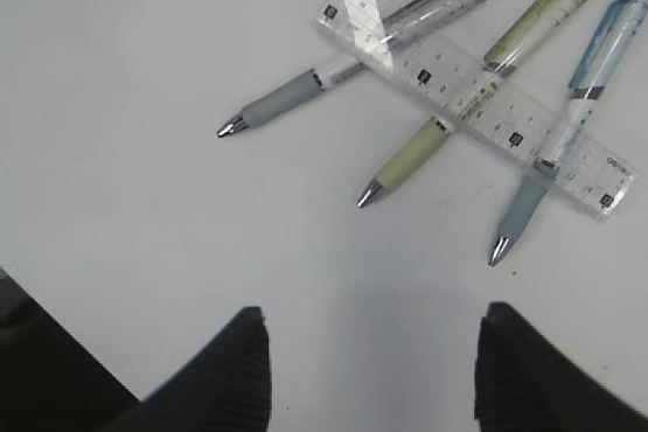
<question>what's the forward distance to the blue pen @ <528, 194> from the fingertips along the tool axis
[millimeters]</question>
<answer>144 mm.</answer>
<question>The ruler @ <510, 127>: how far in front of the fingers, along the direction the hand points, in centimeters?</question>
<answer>15.2 cm.</answer>
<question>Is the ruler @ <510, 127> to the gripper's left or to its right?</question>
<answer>Right.</answer>
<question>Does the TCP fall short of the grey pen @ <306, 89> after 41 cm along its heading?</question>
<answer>No.</answer>
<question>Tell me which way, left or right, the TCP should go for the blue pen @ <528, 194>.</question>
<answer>Right.</answer>
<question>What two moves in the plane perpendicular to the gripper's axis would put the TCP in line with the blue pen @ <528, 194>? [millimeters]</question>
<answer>76 mm to the right, 35 mm down.</answer>
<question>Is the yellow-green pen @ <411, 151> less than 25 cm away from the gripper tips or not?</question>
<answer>Yes.</answer>
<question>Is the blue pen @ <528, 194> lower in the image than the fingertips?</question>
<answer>No.</answer>
